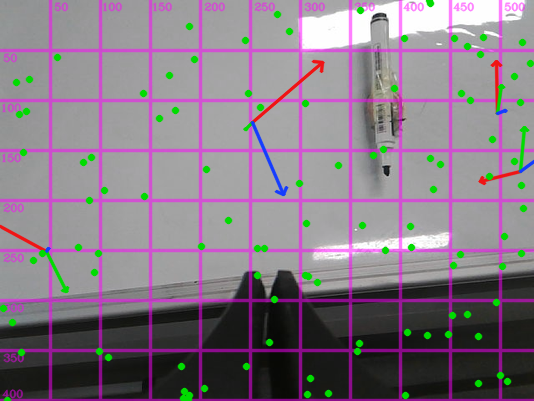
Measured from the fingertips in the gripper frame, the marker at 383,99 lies 9.6 cm to the right, 1.9 cm up and 23.3 cm forward.
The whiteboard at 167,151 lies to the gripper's left.
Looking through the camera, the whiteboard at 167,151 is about 35.4 cm away.
